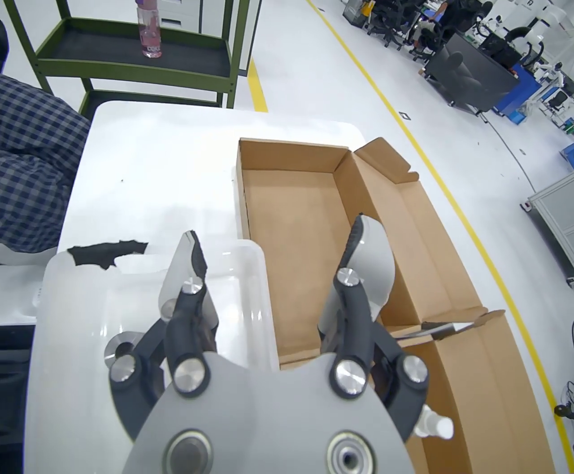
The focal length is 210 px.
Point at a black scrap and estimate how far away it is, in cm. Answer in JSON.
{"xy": [108, 254], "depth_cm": 19.9}
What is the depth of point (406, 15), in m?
2.956
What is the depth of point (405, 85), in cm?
256.5
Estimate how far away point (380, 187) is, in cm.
42.0
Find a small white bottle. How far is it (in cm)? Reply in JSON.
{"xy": [432, 426], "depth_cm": 15.9}
